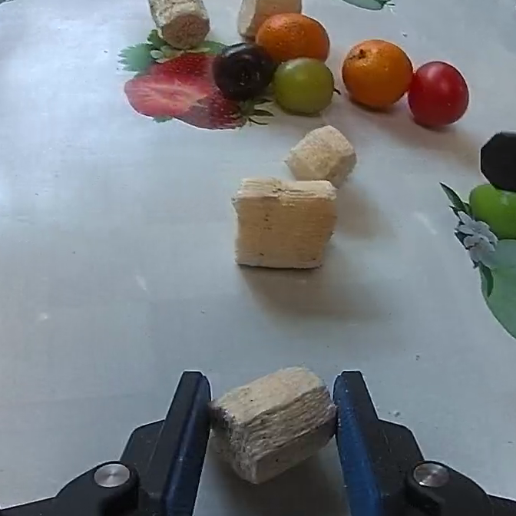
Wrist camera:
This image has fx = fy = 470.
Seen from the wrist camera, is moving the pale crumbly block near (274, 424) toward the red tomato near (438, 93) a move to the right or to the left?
right
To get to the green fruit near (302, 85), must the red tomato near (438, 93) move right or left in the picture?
left
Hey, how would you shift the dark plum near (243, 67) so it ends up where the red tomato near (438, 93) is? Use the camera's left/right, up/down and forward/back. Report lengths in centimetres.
right 9.3 centimeters, down 0.5 centimeters, forward 1.1 centimeters
